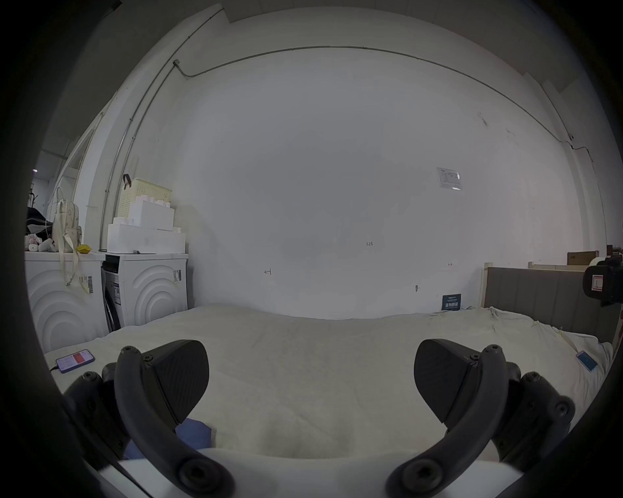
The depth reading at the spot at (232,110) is 49.3 inches.
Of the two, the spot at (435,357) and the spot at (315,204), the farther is the spot at (315,204).
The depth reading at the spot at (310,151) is 46.2 inches.
